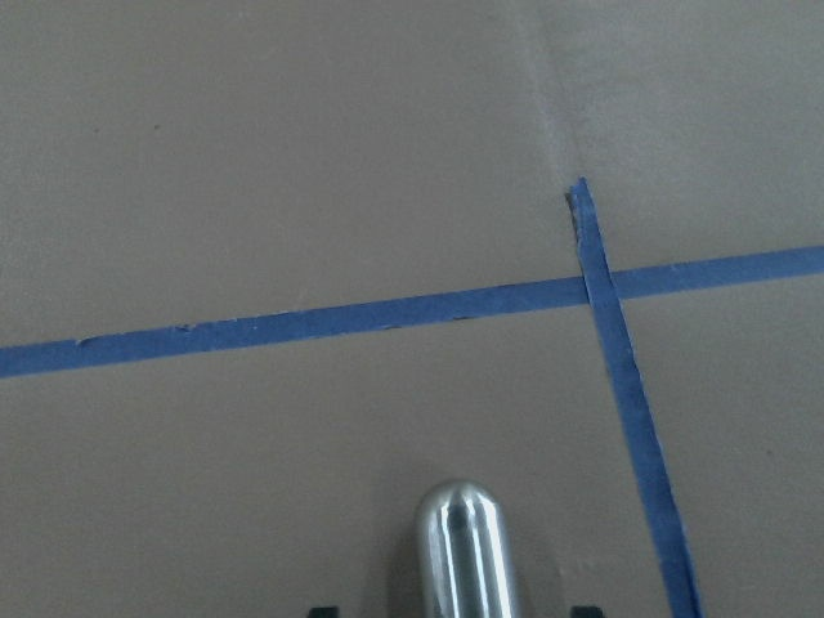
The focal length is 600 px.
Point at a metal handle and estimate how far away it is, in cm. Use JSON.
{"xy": [468, 573], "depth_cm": 16.4}
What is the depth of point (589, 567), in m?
0.17
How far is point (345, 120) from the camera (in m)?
0.22
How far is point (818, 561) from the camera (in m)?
0.17
